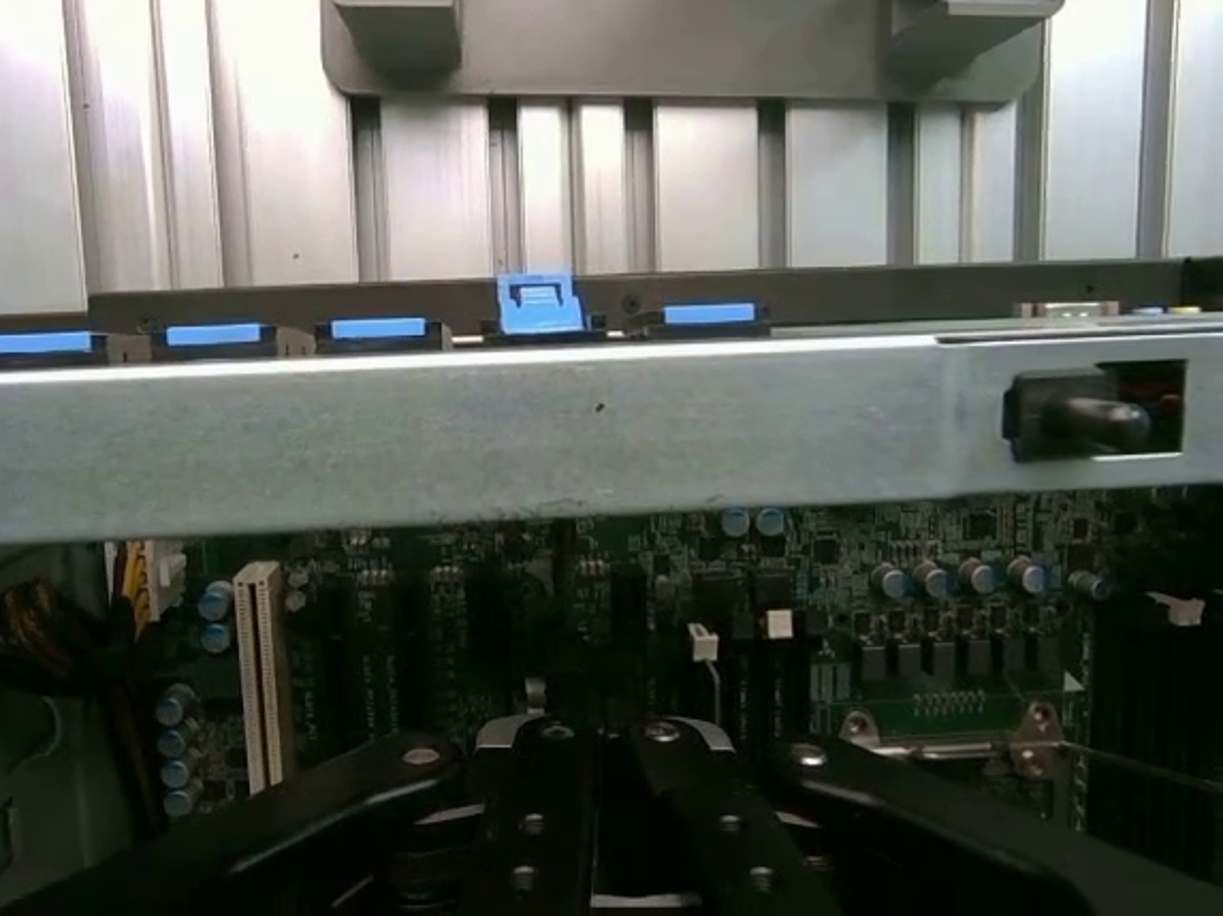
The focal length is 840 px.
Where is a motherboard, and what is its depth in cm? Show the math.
Pixel: (908, 628)
Edges: (157, 685), (1088, 659)
Apparent size = √((1088 − 157)² + (685 − 659)²) = 931 px
Real size ≈ 27.2 cm
Distance from the camera = focal length × real size / apparent size = 840 × 27.2 / 931 = 24.5 cm
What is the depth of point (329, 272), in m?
0.24
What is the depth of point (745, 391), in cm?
8.4
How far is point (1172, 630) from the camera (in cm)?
24.3
